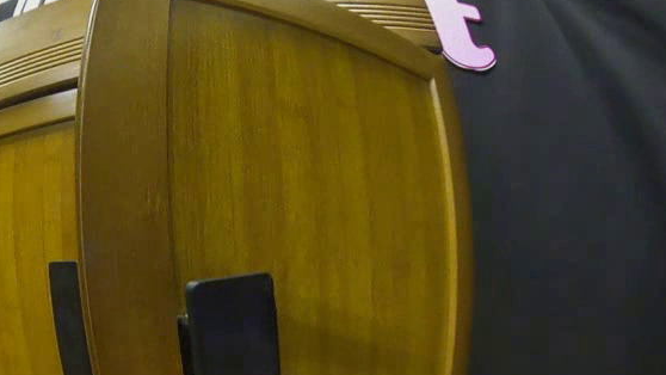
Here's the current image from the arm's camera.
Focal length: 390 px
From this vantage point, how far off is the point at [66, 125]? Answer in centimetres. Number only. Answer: 27.8
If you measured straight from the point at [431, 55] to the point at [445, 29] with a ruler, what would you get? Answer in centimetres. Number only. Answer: 67.1
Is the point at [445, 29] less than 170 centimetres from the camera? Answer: Yes.
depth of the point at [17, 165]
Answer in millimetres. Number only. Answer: 265
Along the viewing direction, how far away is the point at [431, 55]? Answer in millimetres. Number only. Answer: 316
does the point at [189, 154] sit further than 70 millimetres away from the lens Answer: Yes.
